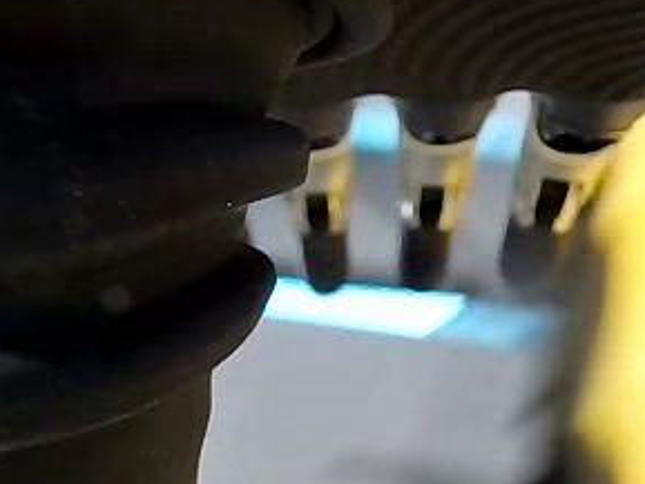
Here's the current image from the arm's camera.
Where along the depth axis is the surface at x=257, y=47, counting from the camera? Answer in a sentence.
From the lens, the surface at x=257, y=47 is about 6.7 cm away.

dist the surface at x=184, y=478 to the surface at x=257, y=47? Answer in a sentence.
distance from the surface at x=184, y=478 to the surface at x=257, y=47 is roughly 4.8 cm

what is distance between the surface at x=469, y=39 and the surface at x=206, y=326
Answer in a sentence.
Going straight from the surface at x=469, y=39 to the surface at x=206, y=326 covers 4.8 cm.

